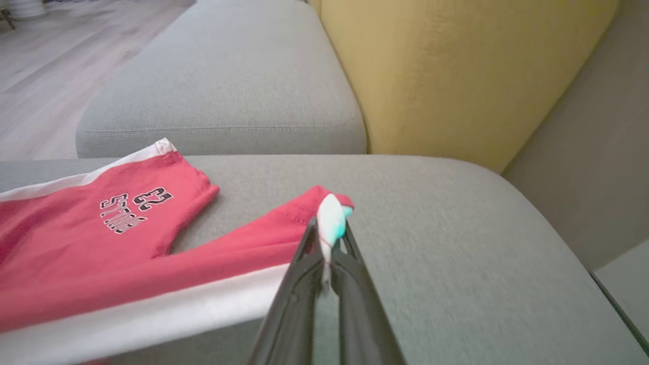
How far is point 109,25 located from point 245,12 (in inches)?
74.31

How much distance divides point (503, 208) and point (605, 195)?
9.54 inches

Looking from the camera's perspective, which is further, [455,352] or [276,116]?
[276,116]

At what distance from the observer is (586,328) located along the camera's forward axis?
20.7 centimetres

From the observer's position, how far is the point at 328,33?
95.1cm

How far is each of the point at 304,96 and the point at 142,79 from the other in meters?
0.320

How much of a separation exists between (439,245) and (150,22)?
2.773 metres

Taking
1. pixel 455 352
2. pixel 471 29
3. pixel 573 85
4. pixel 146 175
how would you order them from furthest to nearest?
pixel 573 85, pixel 471 29, pixel 146 175, pixel 455 352

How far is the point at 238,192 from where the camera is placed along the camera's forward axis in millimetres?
275

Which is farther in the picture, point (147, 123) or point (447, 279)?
point (147, 123)

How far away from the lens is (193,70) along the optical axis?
508mm

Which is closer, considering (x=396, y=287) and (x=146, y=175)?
(x=396, y=287)

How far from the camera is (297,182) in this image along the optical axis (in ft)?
0.973

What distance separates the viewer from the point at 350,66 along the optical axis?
25.83 inches

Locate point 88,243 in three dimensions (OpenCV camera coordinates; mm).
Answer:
(-198, 33, 204)

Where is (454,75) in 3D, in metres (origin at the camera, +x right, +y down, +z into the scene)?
(0.191, -0.188, 0.365)

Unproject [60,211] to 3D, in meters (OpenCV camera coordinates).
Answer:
(-0.252, 0.008, 0.229)

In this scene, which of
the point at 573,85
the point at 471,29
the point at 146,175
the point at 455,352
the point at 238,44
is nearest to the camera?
the point at 455,352

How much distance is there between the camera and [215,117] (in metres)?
0.440

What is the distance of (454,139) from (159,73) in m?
0.588

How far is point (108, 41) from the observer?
1.641 m

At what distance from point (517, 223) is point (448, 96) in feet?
0.711

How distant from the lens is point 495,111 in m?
0.411
